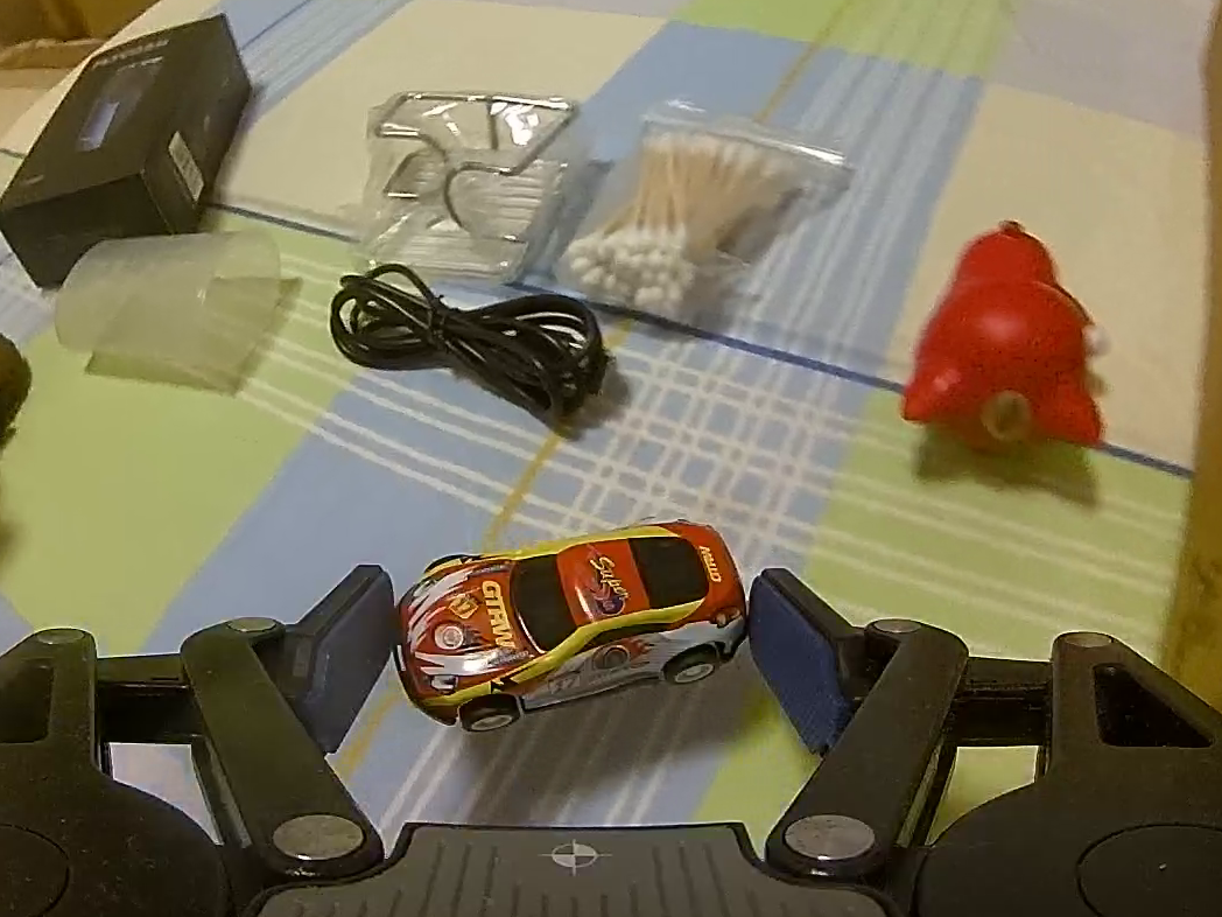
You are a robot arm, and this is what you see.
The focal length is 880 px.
How far is the red-and-yellow toy car at (500, 636) from where the picture was taken? Answer: 12.7 cm
How far is the red toy at (998, 366) from where the picture was taken? Answer: 18.8 cm
How far is the black box at (124, 161) from where the picture was taken? Answer: 29.2 cm
Do you know how wide the red-and-yellow toy car at (500, 636) is? Answer: 2.4 cm
